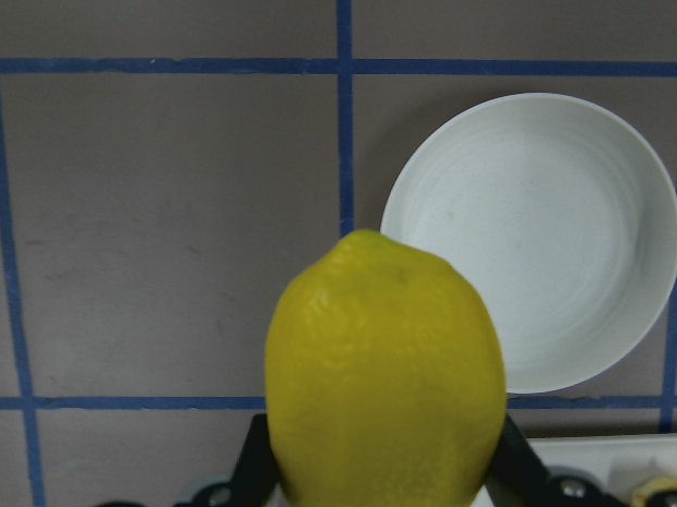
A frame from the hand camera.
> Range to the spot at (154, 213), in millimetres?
353 mm
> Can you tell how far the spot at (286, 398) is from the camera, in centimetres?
12.8 cm
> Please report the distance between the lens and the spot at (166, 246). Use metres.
0.357 m
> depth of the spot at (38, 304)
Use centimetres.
36.4 cm
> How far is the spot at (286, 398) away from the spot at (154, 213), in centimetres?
26.0 cm
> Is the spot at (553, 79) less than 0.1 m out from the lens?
no
